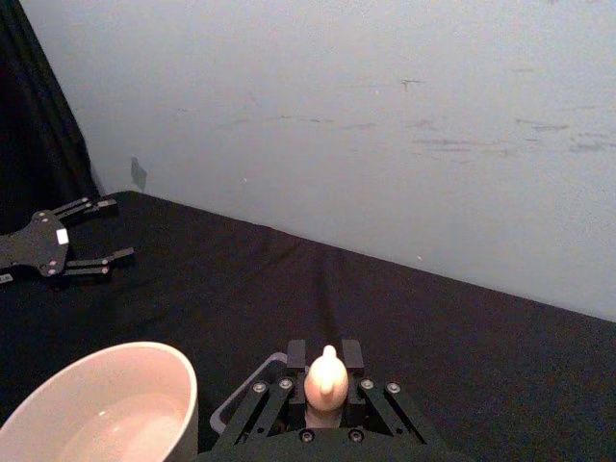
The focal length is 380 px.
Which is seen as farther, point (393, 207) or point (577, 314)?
point (393, 207)

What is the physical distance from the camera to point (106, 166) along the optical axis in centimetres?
88.4

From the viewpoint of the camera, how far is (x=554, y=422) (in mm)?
279

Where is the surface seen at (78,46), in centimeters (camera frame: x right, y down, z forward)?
(-43.3, -35.2, 71.5)

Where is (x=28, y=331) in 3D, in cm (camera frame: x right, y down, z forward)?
(-33.4, 12.1, 45.2)

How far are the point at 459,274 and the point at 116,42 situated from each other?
652 millimetres

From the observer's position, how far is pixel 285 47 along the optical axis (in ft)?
1.454

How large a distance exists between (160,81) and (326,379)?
62.0 centimetres

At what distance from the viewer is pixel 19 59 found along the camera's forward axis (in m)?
0.782

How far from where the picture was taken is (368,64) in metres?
0.392

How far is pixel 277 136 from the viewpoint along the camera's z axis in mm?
515

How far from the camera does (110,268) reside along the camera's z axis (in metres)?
0.346

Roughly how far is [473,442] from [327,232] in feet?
1.047

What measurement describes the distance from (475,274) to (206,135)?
17.51 inches

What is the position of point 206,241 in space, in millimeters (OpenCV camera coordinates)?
(-156, 15, 595)

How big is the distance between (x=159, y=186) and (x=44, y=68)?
369 millimetres

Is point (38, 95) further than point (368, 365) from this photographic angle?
Yes

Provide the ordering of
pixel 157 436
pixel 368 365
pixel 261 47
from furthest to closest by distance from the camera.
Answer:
pixel 261 47, pixel 368 365, pixel 157 436

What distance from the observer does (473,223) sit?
401 millimetres

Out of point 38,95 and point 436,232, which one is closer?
point 436,232

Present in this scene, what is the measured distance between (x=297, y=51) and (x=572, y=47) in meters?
0.268

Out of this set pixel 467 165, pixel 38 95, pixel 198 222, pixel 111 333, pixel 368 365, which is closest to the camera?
pixel 368 365

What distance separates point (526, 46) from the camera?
0.997 ft
